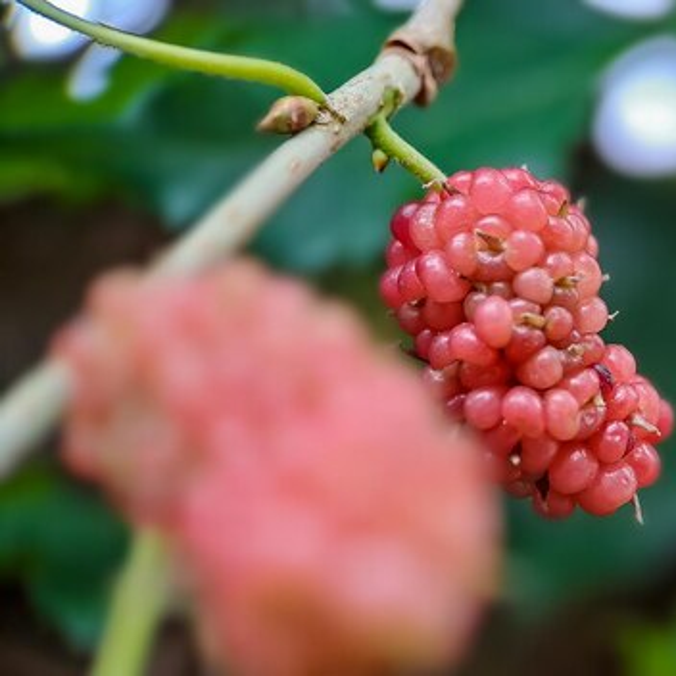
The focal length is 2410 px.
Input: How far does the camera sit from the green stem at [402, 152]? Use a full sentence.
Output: The camera is separated from the green stem at [402, 152] by 145 mm.
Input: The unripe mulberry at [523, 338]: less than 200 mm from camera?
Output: Yes
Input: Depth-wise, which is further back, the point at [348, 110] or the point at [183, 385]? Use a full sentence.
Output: Of the point at [348, 110] and the point at [183, 385], the more distant from the viewpoint is the point at [348, 110].
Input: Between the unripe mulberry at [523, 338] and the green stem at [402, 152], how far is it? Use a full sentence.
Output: A string stretched from the green stem at [402, 152] to the unripe mulberry at [523, 338] would measure 14 mm.
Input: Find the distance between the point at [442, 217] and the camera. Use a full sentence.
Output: The range from the camera to the point at [442, 217] is 145 mm.
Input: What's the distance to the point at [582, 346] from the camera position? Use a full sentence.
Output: In this image, the depth of the point at [582, 346] is roughly 145 mm.
